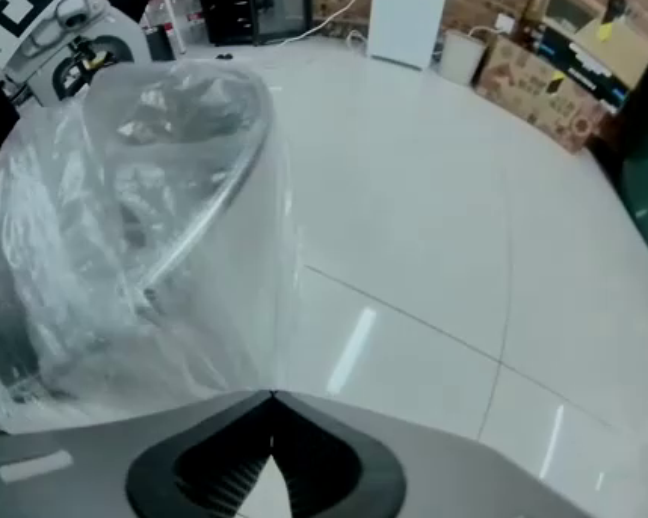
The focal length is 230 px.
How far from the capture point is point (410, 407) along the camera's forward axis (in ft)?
0.98

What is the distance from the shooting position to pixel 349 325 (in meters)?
0.35

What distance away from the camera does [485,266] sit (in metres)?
0.43

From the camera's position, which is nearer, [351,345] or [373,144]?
[351,345]

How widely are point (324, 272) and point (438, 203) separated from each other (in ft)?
1.02

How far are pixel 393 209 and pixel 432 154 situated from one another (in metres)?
0.26

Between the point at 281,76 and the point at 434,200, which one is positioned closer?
the point at 434,200

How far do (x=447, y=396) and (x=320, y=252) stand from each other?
0.31 m

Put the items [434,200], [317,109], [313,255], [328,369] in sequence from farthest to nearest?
[317,109]
[434,200]
[313,255]
[328,369]

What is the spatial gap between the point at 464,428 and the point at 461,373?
3.35 inches

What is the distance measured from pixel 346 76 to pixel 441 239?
779 mm

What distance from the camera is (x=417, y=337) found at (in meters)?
0.35

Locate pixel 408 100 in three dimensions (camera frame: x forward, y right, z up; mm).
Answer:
(734, 317, 558)

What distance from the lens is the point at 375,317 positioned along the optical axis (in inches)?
14.13

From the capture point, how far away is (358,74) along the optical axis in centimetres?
82.1

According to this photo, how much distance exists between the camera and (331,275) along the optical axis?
0.38 meters

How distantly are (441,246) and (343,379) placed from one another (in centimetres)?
30.5

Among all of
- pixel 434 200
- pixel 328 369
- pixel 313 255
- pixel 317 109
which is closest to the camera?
pixel 328 369

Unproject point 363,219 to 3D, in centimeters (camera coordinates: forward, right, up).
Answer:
(44.5, 7.6, 7.5)

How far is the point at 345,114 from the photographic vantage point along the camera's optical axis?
635mm

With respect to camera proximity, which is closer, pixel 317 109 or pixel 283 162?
pixel 283 162

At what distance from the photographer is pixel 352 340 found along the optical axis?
1.120 feet

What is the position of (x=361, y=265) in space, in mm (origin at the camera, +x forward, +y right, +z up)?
(398, 65, -10)
